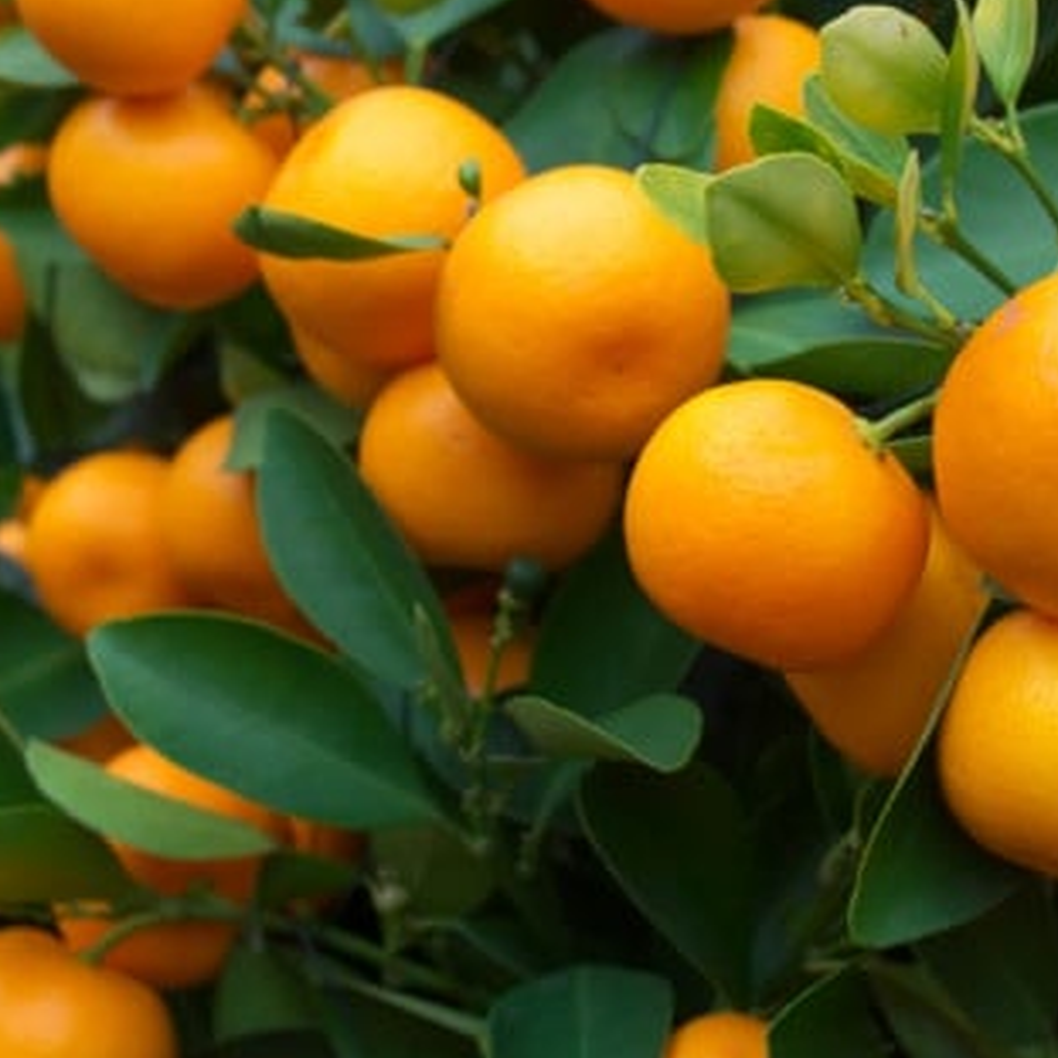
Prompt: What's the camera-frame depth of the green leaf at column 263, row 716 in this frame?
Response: 21.6 in from the camera.

